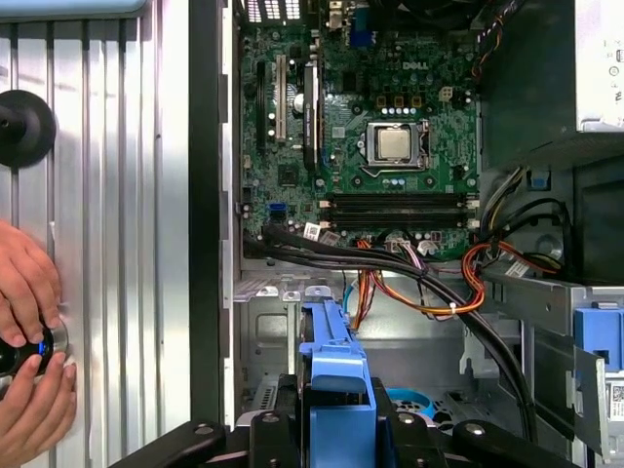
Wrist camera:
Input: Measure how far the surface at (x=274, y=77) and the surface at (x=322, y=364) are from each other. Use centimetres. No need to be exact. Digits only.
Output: 34
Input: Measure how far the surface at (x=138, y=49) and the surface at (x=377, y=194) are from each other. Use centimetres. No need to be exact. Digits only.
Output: 30
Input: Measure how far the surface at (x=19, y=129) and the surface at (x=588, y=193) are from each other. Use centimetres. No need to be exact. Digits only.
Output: 59
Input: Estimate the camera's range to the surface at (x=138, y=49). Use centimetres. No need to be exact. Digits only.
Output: 42
